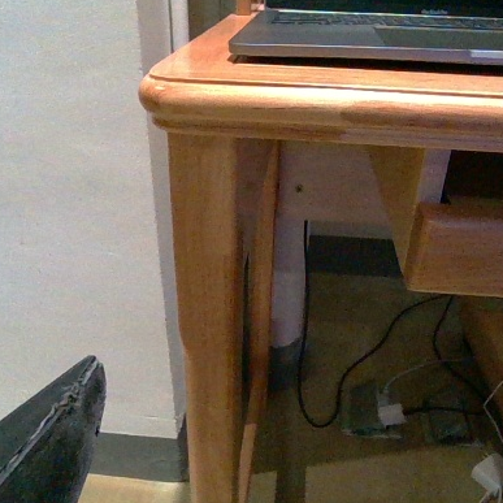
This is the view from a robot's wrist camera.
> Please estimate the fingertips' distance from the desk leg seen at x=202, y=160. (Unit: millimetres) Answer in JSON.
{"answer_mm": 190}
